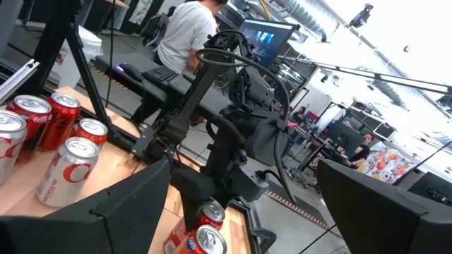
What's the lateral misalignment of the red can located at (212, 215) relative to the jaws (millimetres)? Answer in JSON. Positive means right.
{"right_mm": -30}
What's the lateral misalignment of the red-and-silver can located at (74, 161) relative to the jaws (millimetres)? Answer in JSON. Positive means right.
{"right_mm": -261}
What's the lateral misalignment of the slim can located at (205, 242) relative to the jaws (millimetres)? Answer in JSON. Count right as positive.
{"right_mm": -39}
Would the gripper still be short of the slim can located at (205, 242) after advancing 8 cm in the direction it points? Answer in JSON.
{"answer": true}
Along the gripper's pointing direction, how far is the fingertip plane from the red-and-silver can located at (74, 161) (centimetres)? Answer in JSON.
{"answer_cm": 23.7}
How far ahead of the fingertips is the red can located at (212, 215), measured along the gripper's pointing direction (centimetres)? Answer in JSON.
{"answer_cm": 21.0}
